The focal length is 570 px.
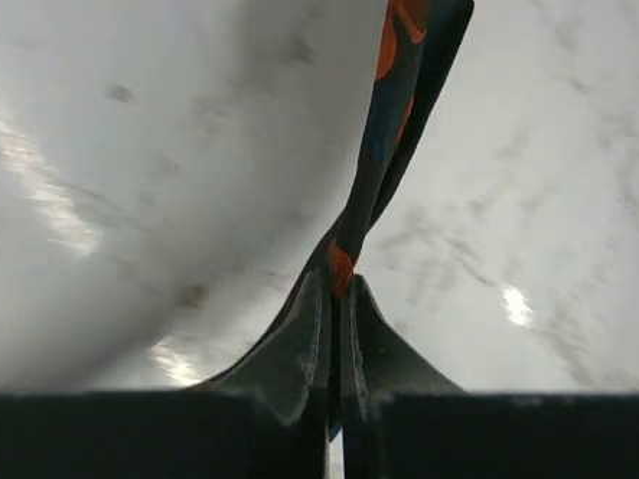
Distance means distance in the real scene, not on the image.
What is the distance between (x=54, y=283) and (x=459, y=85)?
159mm

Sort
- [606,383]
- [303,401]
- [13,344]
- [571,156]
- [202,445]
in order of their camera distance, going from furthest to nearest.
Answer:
[606,383]
[571,156]
[13,344]
[303,401]
[202,445]

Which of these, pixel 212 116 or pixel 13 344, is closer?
pixel 212 116

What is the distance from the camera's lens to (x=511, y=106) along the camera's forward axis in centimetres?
21.1

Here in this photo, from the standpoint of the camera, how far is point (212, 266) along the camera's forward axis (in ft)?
0.702

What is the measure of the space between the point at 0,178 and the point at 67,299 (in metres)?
0.051

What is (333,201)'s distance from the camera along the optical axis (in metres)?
0.213

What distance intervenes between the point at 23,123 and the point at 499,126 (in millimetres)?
164

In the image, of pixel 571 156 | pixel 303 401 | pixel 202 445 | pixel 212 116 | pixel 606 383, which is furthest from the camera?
pixel 606 383

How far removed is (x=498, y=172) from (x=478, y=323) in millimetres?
86

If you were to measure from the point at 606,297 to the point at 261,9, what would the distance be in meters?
0.239

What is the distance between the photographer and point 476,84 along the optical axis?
7.92 inches

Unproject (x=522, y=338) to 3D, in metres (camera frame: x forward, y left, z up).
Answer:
(0.296, -0.108, -0.052)

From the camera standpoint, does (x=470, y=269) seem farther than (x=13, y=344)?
Yes

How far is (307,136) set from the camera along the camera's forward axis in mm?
194

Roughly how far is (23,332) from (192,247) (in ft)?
0.221

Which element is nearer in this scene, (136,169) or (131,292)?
(136,169)

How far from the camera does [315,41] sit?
17.6 centimetres

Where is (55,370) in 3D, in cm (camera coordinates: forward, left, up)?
(22.1, 10.0, -4.9)

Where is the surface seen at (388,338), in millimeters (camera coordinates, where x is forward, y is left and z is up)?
(100, -12, -17)

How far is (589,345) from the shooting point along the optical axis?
318 mm

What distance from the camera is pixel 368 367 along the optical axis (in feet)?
0.284

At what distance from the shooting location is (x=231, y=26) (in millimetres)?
167
